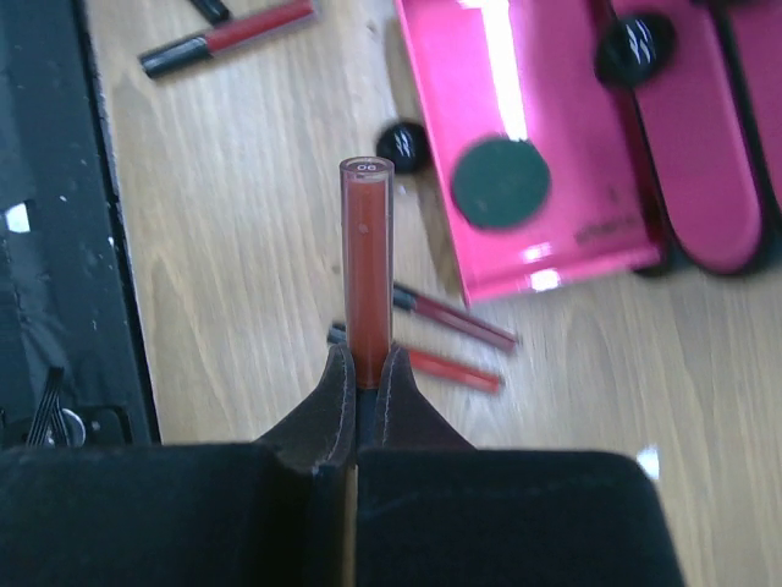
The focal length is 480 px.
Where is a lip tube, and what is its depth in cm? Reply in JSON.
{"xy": [368, 176], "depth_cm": 11.1}
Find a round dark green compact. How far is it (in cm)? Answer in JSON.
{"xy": [501, 184], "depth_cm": 26.0}
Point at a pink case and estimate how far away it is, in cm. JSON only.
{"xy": [504, 67], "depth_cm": 26.4}
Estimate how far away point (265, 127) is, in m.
0.275
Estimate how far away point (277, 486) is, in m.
0.042
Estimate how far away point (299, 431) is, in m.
0.085
